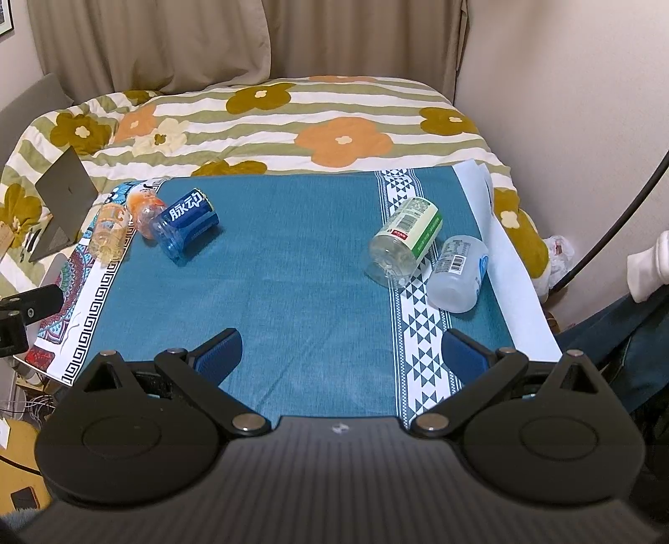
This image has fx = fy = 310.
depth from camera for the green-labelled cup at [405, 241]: 33.6 centimeters
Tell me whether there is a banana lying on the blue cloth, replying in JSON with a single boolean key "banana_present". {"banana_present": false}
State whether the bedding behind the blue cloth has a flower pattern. Yes, the bedding has large flowers on it.
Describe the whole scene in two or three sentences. A blue cloth with patterned white bands is spread out in front of a dark gripper, with several clear plastic containers lying on it in two groups. Behind it is striped, floral bedding, with a laptop at the left and beige curtains at the back. Part of a person is visible at the right edge.
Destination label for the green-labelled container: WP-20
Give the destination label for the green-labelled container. WP-20
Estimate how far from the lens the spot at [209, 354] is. 10.0 centimeters
